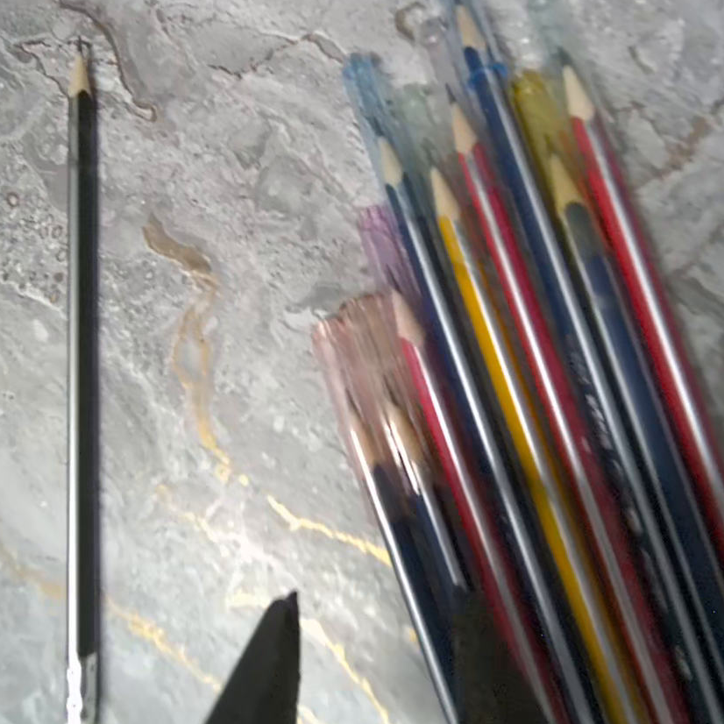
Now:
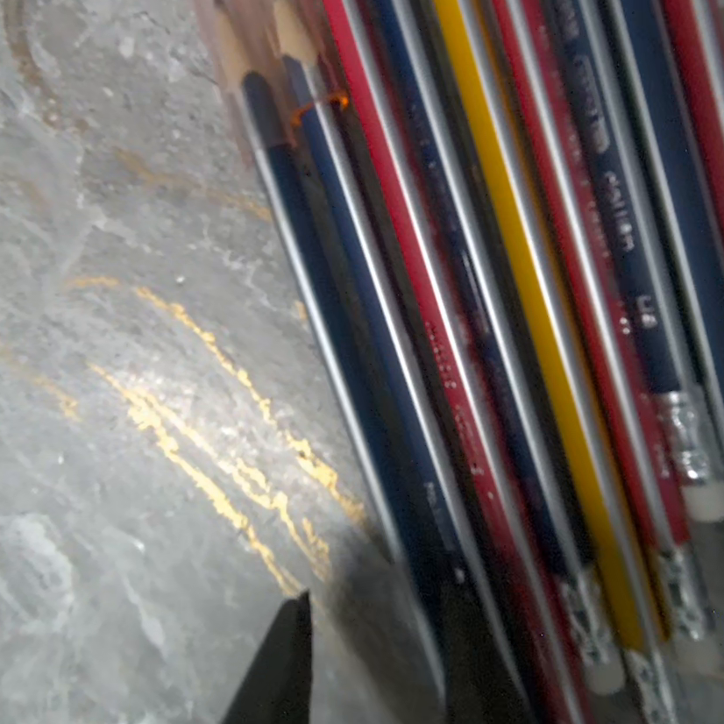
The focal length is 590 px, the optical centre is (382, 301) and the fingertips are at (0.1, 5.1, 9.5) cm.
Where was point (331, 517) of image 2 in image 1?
out of view
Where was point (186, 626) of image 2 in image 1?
out of view
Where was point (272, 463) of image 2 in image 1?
out of view
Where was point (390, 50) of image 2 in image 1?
[474, 448]
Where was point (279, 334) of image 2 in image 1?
[394, 652]
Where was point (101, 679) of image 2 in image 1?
out of view
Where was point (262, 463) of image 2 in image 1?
out of view
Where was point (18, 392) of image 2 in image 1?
[191, 688]
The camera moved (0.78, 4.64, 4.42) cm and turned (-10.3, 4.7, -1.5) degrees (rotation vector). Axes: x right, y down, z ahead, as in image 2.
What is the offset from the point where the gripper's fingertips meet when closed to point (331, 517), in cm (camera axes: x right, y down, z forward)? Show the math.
Same point in image 1: out of view, so can't triangulate
Depth ≈ 10.7 cm
Right of the camera ≈ -0.9 cm
Down from the camera ≈ 3.7 cm
Offset = (right, down, depth) - fingertips = (-0.9, 3.7, 10.7) - (0.1, 5.1, 9.5) = (-1.0, -1.4, 1.2) cm
Between the fingers? no
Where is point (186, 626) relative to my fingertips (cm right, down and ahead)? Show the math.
Same point in image 1: out of view, so can't triangulate
Depth ≈ 11.2 cm
Right of the camera ≈ -3.7 cm
Down from the camera ≈ 5.8 cm
Offset = (right, down, depth) - fingertips = (-3.7, 5.8, 11.2) - (0.1, 5.1, 9.5) = (-3.8, 0.7, 1.7) cm
Between the fingers? maybe
